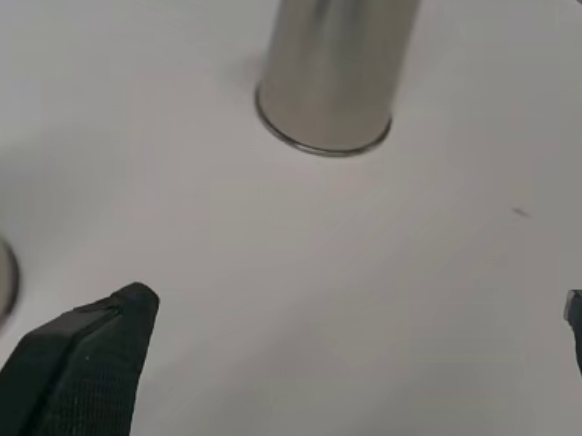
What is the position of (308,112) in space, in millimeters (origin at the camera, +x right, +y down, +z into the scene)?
(7, -41, 244)

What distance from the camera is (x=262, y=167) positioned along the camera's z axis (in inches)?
9.53

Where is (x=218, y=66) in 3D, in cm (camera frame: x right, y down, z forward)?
(-3.2, -6.6, 27.5)

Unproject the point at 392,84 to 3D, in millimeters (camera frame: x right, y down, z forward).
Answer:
(41, -53, 248)

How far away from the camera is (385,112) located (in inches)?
10.01

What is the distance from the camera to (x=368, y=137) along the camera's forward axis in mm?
256

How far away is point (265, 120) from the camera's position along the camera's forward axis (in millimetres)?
259

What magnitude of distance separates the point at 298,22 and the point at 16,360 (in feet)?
0.597

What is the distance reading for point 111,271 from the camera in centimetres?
20.0

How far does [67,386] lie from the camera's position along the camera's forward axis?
69mm

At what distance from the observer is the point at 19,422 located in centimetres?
6.2

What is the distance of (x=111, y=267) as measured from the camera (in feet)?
0.660

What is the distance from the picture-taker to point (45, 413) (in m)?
0.064
